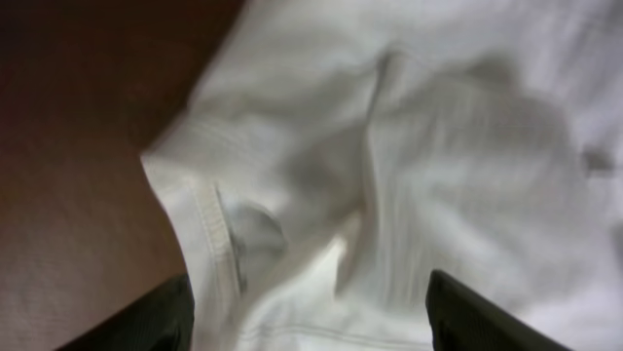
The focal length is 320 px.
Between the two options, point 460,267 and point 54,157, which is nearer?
point 54,157

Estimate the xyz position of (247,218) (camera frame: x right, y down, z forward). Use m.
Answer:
(-0.028, 0.018, 0.135)

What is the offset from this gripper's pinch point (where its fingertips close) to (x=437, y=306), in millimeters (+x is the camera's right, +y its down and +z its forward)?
(36, 3, -7)

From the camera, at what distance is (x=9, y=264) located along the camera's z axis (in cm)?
13.5

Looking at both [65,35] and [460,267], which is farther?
[460,267]

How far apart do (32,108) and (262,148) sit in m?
0.090

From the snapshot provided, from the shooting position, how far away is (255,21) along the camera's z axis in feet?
0.407

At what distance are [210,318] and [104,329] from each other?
0.297 feet

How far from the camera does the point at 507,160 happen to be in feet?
0.463

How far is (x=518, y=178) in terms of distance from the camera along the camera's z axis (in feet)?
0.473

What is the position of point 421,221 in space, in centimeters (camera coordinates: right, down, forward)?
(4.8, 2.0, 14.2)

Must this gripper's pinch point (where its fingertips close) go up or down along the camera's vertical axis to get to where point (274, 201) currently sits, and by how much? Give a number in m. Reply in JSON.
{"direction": "up", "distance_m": 0.023}

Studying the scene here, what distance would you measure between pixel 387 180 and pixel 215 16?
9.6 centimetres

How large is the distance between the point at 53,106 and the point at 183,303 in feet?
0.319

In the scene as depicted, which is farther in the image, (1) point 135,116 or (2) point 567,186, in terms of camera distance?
(2) point 567,186

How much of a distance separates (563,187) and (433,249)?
0.069 metres

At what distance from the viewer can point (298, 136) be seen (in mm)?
130

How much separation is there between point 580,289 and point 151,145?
0.222 meters

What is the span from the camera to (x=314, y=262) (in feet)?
0.442

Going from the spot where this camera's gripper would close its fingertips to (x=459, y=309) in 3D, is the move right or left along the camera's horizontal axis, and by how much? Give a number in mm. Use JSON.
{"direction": "right", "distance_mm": 36}

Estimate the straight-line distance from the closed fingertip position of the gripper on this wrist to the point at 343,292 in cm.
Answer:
5.0

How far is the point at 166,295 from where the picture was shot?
79 millimetres

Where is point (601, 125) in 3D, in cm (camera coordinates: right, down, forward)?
(13.4, -2.4, 14.6)

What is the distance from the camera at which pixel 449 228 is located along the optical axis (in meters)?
0.145

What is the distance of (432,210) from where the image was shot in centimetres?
14.2
